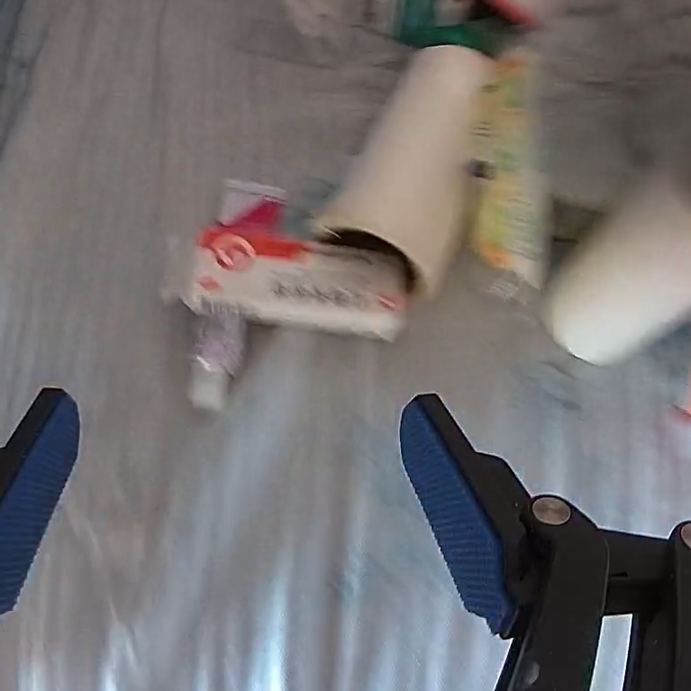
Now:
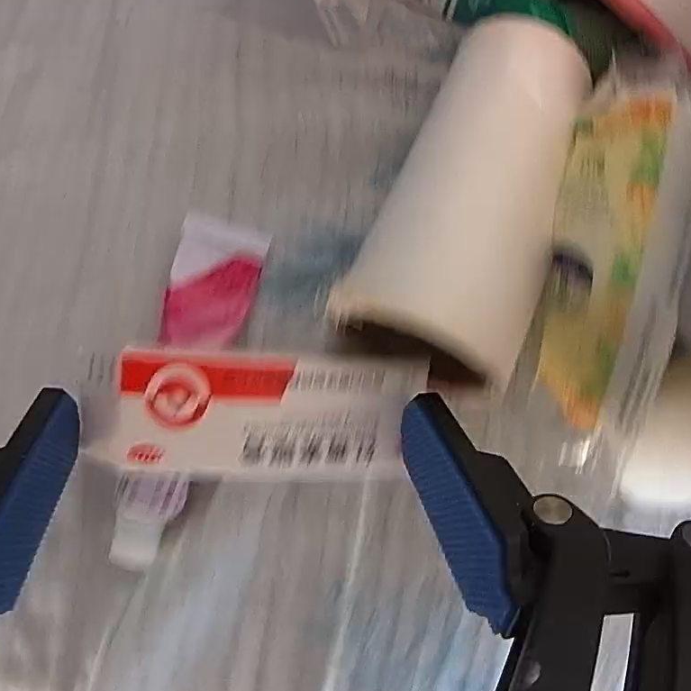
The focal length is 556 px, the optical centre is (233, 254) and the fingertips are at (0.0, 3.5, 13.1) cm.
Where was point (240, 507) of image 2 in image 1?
[281, 361]
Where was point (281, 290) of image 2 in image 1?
[294, 221]
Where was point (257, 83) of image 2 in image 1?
[266, 94]
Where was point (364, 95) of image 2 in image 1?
[342, 97]
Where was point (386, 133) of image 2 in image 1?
[358, 121]
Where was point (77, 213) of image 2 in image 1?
[149, 185]
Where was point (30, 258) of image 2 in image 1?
[118, 215]
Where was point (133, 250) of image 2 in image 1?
[192, 203]
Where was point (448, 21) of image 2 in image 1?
[397, 40]
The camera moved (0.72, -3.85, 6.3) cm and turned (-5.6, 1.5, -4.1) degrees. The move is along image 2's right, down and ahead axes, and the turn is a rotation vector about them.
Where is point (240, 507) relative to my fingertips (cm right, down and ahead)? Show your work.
In image 1: (281, 361)
Lens distortion: too large to triangulate
Depth by eye ≈ 11.6 cm
Right of the camera ≈ 0.2 cm
Down from the camera ≈ 5.7 cm
From the fingertips = (right, down, depth) - fingertips = (0.2, 5.7, 11.6) - (0.0, 3.5, 13.1) = (0.2, 2.2, -1.5) cm
Between the fingers? maybe
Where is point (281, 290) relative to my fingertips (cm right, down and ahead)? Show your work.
In image 1: (294, 221)
Lens distortion: small
Without the rotation = (294, 221) rotated by (5.6, -1.5, 4.1) degrees = (284, 170)
Parallax in y = 170 - 290 = -120 px
Pixels from centre = 170 - 254 = -84 px
Depth = (focal length × move down - pixels from centre × move ahead) / parallax = (556 × (-3.85) - (-84) × 6.3) / (-120) = (-2140.6 - (-529.2)) / (-120) = -1611.4 / (-120) = 13.4 cm
Right of the camera = (x - centre x) × depth / focal length = (281 - 233) × 13.4 / 556 = 1.2 cm
Down from the camera = (y - centre y) × depth / focal length = (290 - 254) × 13.4 / 556 = 0.9 cm
From the fingertips = (right, down, depth) - fingertips = (1.2, 0.9, 13.4) - (0.0, 3.5, 13.1) = (1.2, -2.6, 0.3) cm
Between the fingers? no
